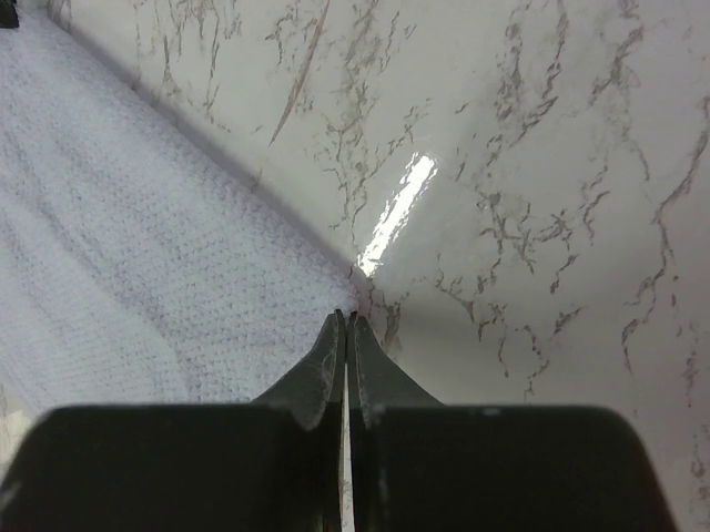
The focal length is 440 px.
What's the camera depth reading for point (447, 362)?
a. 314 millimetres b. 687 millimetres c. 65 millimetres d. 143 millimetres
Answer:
d
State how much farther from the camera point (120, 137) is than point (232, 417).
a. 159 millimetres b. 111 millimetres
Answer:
a
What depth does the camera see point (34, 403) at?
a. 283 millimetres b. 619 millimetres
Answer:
a
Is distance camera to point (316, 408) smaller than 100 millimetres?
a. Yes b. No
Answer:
a
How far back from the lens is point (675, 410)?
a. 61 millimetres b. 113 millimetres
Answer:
b
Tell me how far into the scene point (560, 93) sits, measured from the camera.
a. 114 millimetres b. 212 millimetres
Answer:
a
